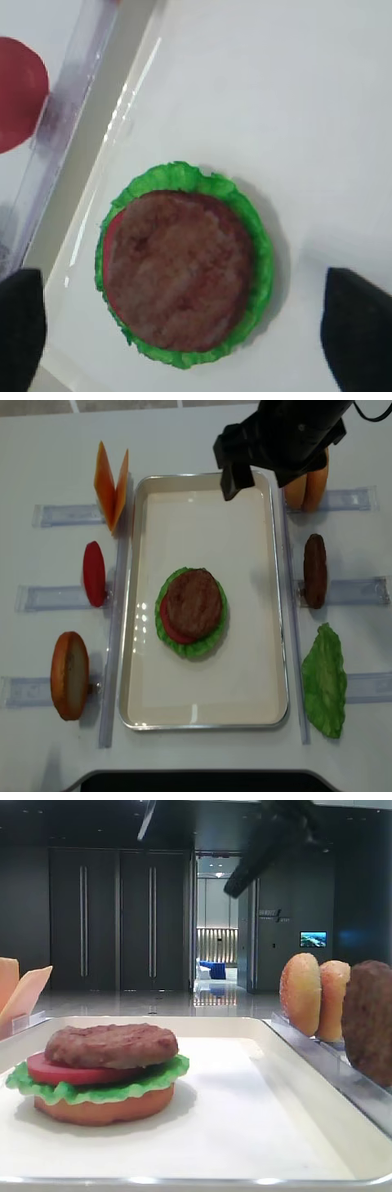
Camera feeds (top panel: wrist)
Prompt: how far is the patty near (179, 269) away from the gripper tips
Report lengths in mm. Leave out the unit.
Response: 122

